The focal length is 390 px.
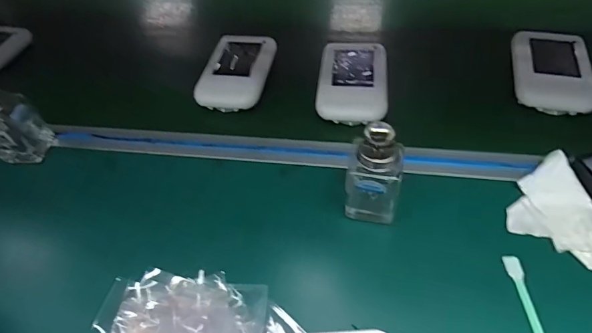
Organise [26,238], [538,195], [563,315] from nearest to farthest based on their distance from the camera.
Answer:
1. [563,315]
2. [538,195]
3. [26,238]

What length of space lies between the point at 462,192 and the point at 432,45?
1.671 ft

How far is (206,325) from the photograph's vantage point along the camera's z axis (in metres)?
0.366

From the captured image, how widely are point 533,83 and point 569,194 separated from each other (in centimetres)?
17.7

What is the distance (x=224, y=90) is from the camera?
58.1cm

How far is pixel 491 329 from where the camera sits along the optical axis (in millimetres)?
416

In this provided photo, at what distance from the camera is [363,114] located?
529 mm

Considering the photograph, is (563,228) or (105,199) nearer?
(563,228)

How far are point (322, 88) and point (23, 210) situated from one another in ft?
1.375

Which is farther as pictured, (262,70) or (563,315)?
(262,70)

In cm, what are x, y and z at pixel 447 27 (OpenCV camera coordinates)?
(32.6, -29.8, 84.6)

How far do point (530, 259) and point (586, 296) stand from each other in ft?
0.185

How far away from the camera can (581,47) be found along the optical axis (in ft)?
1.837

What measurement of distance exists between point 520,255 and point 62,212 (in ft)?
1.846

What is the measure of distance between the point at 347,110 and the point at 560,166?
0.257 metres

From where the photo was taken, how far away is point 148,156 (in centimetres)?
57.6

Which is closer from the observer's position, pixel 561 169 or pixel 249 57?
pixel 561 169

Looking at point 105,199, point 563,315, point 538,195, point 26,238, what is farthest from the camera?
point 105,199

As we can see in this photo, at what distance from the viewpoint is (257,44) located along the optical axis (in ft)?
2.107

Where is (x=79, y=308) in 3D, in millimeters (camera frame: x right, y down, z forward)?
(-289, 189, 523)

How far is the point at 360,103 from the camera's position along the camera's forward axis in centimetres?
53.7

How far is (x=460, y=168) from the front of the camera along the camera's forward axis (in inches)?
18.62

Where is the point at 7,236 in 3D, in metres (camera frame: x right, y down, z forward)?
(-0.349, 0.084, 0.475)
